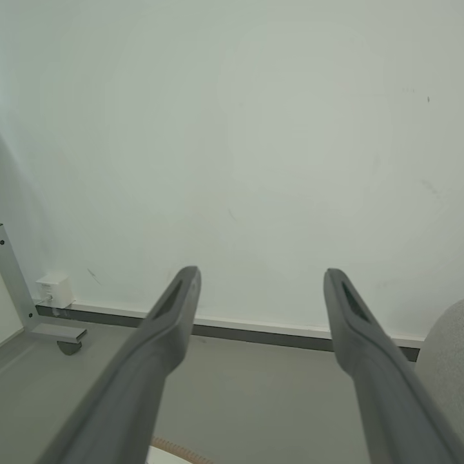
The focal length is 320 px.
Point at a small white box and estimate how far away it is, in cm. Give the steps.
Position in the image: (56, 290)
Endpoints: (50, 274), (59, 307)
Apparent size = √((59 - 50)² + (307 - 274)²) = 34 px
True size ≈ 10.7 cm
Depth = focal length × true size / apparent size = 320 × 10.7 / 34 = 100.7 cm
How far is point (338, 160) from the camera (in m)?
0.636
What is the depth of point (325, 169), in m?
0.650
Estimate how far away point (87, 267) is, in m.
0.939
